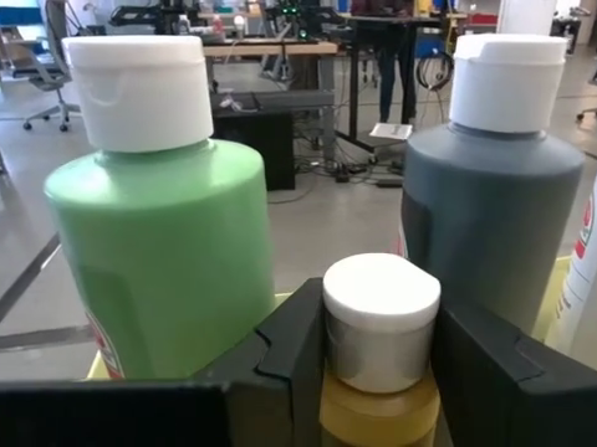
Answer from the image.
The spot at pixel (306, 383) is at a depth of 75 mm.
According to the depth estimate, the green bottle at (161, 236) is 88 mm from the camera.
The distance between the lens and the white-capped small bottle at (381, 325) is 82 mm.
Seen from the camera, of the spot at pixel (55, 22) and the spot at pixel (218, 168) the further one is the spot at pixel (55, 22).
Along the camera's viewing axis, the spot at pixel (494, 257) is 107 mm out.
